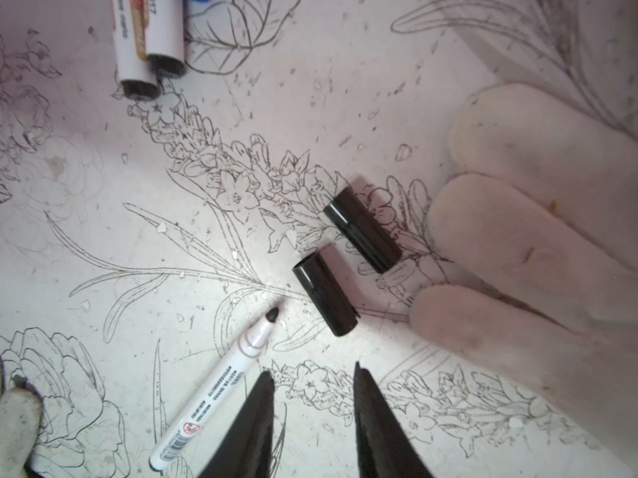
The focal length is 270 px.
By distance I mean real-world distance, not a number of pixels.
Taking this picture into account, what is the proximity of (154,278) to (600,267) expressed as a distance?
19.0cm

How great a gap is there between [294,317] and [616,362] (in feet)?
0.39

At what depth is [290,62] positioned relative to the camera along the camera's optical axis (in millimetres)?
108

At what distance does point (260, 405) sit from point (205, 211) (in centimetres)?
8.6

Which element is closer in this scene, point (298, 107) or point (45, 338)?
point (298, 107)

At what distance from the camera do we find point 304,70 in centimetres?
10.8

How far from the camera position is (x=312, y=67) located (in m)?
0.11

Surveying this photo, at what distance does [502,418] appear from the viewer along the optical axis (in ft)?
0.40

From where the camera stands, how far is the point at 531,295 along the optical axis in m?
0.10

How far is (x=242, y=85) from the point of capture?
0.372 ft

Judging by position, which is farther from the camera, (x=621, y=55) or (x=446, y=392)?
(x=446, y=392)

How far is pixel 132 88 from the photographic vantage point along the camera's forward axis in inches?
4.48

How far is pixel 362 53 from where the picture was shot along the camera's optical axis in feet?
0.34

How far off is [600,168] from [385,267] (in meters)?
0.08

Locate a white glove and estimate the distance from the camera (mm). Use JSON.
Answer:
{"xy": [559, 248], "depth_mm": 96}

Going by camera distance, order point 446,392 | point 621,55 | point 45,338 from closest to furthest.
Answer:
point 621,55 < point 446,392 < point 45,338

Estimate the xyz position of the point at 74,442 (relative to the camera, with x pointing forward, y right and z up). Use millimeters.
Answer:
(187, -170, -132)

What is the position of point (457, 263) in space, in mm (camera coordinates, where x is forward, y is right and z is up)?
(112, 56, -9)
